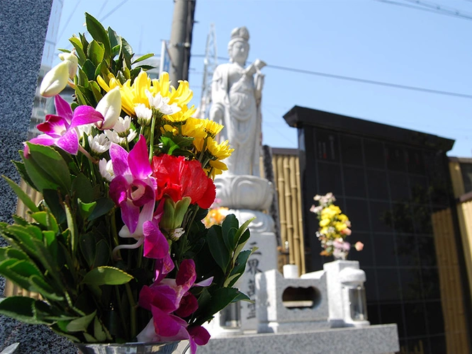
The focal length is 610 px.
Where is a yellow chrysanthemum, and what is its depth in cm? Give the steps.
Pixel: (154, 88)
Opposite edges: (97, 81), (194, 107)
Size in the image = √((194 - 97)² + (107 - 81)²) = 100 px
True size ≈ 9.5 cm
Depth = focal length · true size / size in the image = 610 · 9.5 / 100 = 58.0 cm
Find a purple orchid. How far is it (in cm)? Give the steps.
Pixel: (132, 186)
Opposite edges: (139, 136), (141, 241)
Size in the image = √((141 - 139)² + (241 - 136)²) = 105 px
True size ≈ 9.3 cm
Depth = focal length · true size / size in the image = 610 · 9.3 / 105 = 54.0 cm
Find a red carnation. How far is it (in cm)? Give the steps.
Pixel: (183, 180)
Opposite edges: (152, 163), (214, 197)
Size in the image = √((214 - 152)² + (197 - 163)²) = 71 px
True size ≈ 6.4 cm
Depth = focal length · true size / size in the image = 610 · 6.4 / 71 = 55.0 cm
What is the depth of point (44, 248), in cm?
52.5
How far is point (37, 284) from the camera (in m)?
0.524
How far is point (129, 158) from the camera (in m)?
0.543
